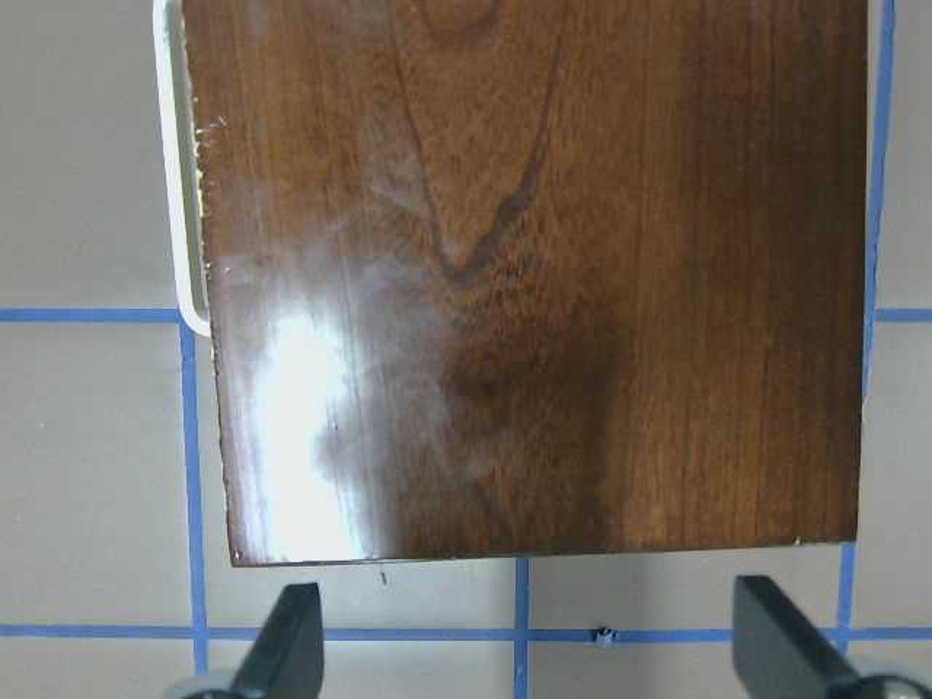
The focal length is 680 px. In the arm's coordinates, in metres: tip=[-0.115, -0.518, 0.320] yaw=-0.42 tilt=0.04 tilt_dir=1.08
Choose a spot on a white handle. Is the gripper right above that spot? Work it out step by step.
White handle: pixel (179, 191)
Spot straight below the gripper: (502, 475)
Error right in the picture ~ -0.146 m
Error up in the picture ~ 0.124 m
Picture right, in the arm's axes = (cos(yaw), sin(yaw)) = (cos(-0.42), sin(-0.42)) = (0.913, -0.408)
Picture up, in the arm's axes = (-sin(yaw), cos(yaw)) = (0.408, 0.913)
Move = error right * picture right + error up * picture up = -0.146 * (0.913, -0.408) + 0.124 * (0.408, 0.913) = (-0.083, 0.173) m
New position = tip + move = (-0.115, -0.518) + (-0.083, 0.173) = (-0.198, -0.345) m
Distance to move = sqrt((-0.083)**2 + 0.173**2) = 0.192 m
Lined up (within 0.02 m)? 0.192 >= 0.02, so no
